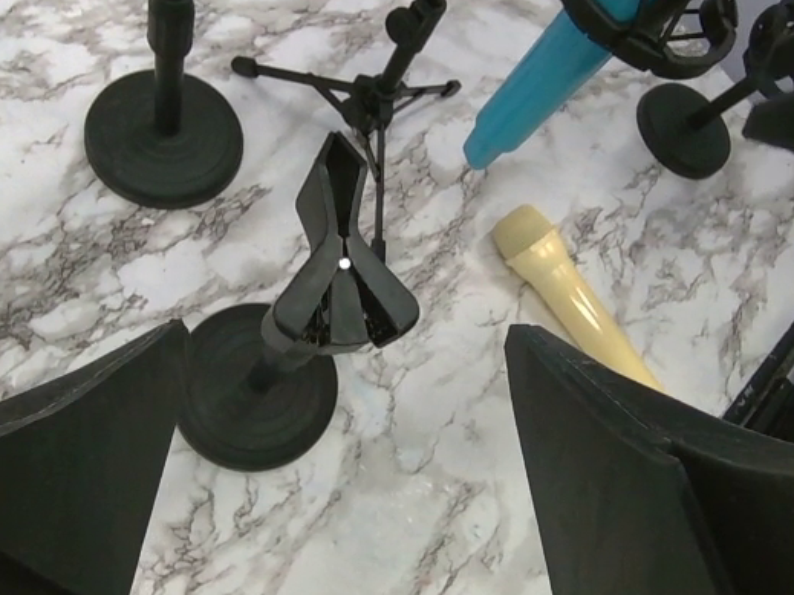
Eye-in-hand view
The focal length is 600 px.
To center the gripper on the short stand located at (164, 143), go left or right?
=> left
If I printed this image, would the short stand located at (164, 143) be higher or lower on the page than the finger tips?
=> higher
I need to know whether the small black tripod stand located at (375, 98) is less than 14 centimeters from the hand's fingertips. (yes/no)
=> no
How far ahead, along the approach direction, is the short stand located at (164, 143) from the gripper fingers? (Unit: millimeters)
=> 256
